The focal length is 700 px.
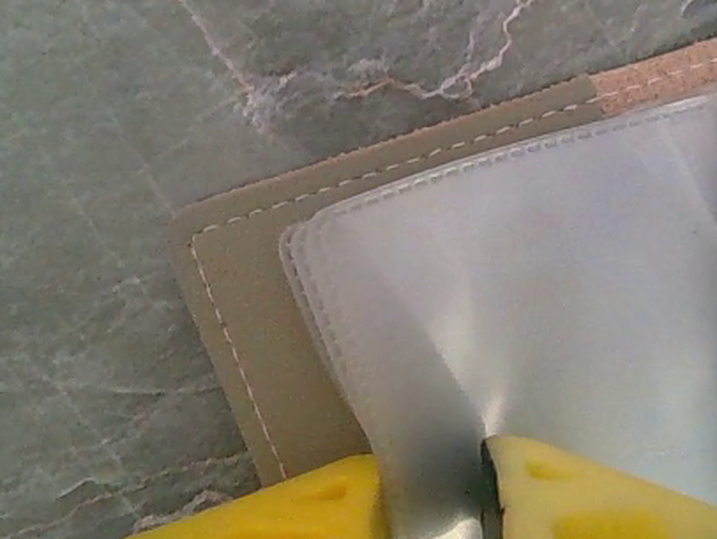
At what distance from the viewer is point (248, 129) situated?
0.090 m

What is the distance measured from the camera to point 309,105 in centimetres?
8.9

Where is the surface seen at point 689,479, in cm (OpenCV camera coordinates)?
(4.6, 2.9, 9.5)

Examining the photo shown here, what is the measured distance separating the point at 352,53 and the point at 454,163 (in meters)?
0.019

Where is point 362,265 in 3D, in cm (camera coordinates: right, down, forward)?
(0.1, -0.1, 9.0)

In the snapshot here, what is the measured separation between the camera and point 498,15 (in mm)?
86

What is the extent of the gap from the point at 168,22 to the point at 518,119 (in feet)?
0.151

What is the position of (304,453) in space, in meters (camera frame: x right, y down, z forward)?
(-0.007, 0.026, 0.101)

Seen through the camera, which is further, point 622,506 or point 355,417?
point 355,417

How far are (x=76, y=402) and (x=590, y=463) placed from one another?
0.225 feet

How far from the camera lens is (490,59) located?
8.7 cm

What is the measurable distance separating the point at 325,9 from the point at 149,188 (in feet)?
0.106

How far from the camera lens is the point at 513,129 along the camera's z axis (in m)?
0.089

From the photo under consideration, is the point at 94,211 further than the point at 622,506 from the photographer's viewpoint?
Yes

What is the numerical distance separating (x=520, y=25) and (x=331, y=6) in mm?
24

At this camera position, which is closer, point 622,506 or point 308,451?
point 622,506

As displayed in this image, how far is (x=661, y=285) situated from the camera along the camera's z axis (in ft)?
0.291

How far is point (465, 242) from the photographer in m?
0.089

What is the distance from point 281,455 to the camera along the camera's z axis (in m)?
0.101

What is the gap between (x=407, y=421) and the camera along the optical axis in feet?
0.308

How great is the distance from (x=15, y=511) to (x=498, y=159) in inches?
3.29
